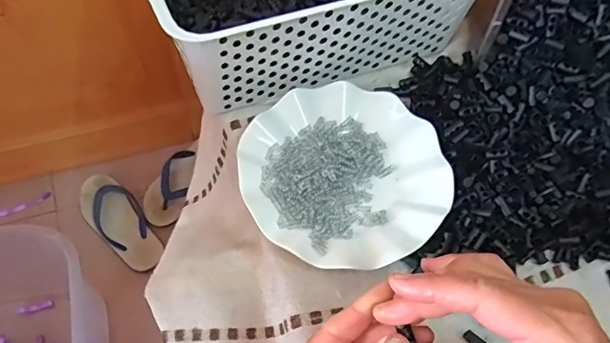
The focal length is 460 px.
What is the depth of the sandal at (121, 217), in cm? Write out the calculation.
Opposite edges: (83, 183), (158, 262)
Real span ≈ 22.1 cm
Apparent span = √((158 − 83)² + (262 − 183)²) = 109 px
Distance = focal length × real span ÷ apparent span = 460 × 22.1 ÷ 109 = 93.3 cm
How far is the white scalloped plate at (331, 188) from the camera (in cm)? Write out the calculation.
Opposite edges: (237, 175), (453, 175)
Real span ≈ 19.7 cm
Apparent span = 453 − 237 = 216 px
Distance = focal length × real span ÷ apparent span = 460 × 19.7 ÷ 216 = 42.0 cm
